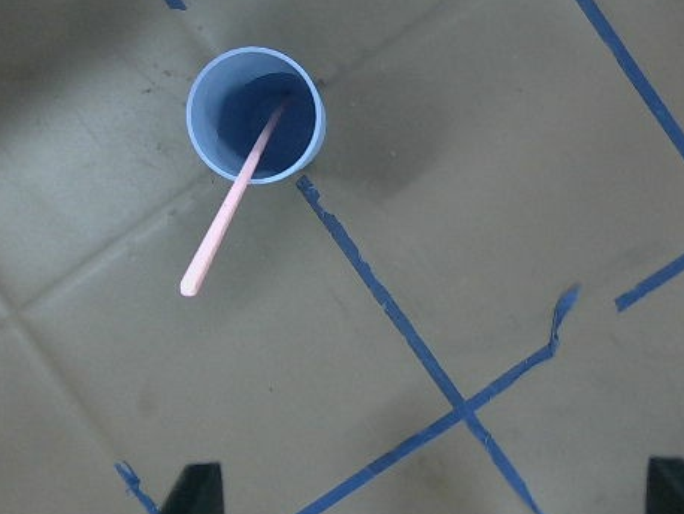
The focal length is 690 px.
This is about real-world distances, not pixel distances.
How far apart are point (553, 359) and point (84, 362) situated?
13.82 inches

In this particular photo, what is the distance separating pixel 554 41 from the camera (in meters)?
0.47

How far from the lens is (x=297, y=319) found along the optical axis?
518 millimetres

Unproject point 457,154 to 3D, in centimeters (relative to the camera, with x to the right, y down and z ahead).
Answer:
(8.4, -7.4, 49.2)

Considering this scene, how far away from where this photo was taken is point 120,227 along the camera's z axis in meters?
0.53

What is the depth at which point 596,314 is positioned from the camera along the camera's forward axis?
494 millimetres

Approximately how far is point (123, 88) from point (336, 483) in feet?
1.09

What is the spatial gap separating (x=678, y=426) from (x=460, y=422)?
0.16m

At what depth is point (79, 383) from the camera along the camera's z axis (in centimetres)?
54.2

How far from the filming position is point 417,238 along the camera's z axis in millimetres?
502

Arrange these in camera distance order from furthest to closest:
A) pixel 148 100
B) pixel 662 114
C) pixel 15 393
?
pixel 15 393
pixel 148 100
pixel 662 114

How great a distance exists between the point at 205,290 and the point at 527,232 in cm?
24.2

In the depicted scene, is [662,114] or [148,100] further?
[148,100]

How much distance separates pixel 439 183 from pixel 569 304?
129mm

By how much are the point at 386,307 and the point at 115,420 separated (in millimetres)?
224

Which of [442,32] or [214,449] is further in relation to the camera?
[214,449]

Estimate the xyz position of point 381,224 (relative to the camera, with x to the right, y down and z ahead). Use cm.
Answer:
(2.9, -2.4, 50.3)

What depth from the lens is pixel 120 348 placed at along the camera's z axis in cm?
53.6

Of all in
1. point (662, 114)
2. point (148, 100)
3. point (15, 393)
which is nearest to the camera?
point (662, 114)

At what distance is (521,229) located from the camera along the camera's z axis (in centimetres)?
49.3

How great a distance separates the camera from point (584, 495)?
0.51 meters

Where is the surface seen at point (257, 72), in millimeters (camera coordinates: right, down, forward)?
(-54, -119, 444)

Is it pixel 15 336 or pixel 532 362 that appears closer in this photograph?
pixel 532 362
